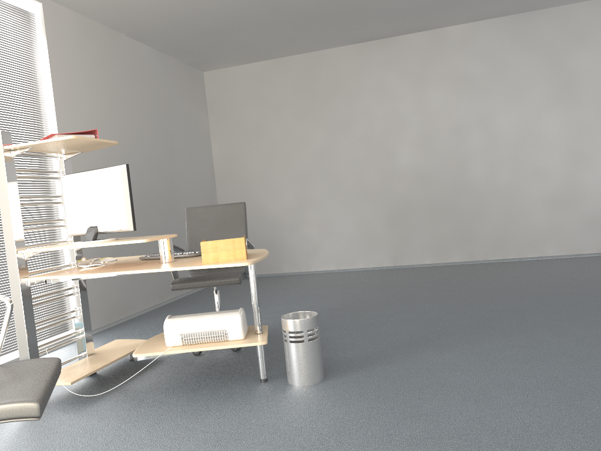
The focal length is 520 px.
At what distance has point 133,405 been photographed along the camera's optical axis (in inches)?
111

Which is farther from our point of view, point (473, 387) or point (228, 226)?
point (228, 226)

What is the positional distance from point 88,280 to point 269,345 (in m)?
2.02

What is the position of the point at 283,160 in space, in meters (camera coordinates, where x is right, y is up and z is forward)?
(-0.23, 0.90, 7.22)

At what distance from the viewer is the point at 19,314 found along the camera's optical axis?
9.67 ft

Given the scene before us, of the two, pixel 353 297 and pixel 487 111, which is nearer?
pixel 353 297

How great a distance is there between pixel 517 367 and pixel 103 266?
8.06 ft

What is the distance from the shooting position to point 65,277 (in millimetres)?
2836

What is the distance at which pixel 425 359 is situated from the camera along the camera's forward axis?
10.1 ft

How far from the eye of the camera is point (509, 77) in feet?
20.9

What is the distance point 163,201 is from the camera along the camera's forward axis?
6.11 meters

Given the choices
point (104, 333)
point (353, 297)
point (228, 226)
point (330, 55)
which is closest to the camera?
point (228, 226)

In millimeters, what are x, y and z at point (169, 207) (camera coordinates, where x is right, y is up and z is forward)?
(-1565, 222, 6237)

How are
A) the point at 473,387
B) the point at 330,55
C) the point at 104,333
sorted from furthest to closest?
the point at 330,55 > the point at 104,333 > the point at 473,387

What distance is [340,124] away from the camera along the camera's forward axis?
22.9 feet

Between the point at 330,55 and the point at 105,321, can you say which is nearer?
the point at 105,321

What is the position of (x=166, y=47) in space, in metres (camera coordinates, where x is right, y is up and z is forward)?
(-1.59, 2.12, 6.21)

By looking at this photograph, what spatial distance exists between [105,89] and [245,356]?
3.24 m

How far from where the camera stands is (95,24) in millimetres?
5173

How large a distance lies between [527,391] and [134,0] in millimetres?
4492

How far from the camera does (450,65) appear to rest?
6541 millimetres

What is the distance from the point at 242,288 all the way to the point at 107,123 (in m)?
2.53

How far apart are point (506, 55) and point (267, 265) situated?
13.5 ft
